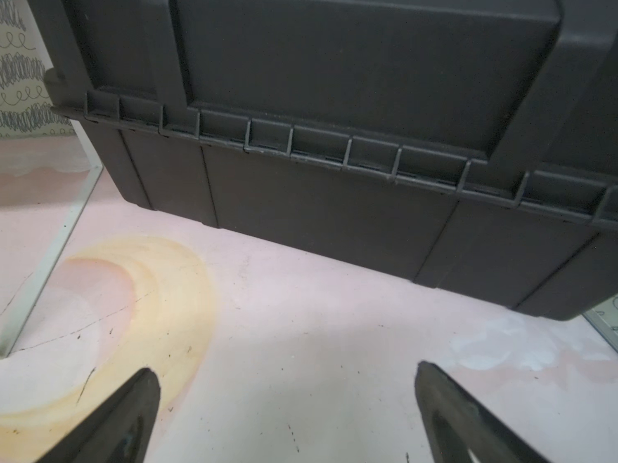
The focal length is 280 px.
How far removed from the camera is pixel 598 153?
0.445 feet

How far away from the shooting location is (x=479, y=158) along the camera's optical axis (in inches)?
5.73

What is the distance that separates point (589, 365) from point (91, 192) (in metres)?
0.438

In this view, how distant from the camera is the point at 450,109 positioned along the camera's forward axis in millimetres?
138

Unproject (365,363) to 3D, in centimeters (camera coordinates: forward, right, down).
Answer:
(19.0, 3.6, 8.2)

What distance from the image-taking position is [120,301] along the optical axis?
0.649 feet

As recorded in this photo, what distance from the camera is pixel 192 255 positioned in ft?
0.764

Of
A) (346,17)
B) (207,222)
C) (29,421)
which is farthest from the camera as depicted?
(207,222)

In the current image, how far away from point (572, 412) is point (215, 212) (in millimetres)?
271

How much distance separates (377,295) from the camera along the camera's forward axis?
0.225m

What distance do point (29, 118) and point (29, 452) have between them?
0.412m

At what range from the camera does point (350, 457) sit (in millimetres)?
155

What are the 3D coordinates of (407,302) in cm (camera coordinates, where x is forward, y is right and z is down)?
(22.3, 7.4, 5.0)

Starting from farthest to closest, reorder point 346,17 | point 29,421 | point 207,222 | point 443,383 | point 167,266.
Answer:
point 207,222 → point 167,266 → point 29,421 → point 346,17 → point 443,383

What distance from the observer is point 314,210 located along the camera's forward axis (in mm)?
200

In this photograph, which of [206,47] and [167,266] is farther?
[167,266]

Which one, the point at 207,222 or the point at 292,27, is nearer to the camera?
the point at 292,27

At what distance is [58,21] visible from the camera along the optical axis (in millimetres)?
145

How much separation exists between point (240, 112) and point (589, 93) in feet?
0.523

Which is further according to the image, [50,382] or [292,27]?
[50,382]

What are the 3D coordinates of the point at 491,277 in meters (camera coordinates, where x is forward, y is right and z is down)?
(0.204, 0.124, 0.029)

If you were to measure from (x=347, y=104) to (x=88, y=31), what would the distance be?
158 millimetres

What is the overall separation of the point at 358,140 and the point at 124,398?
0.469ft
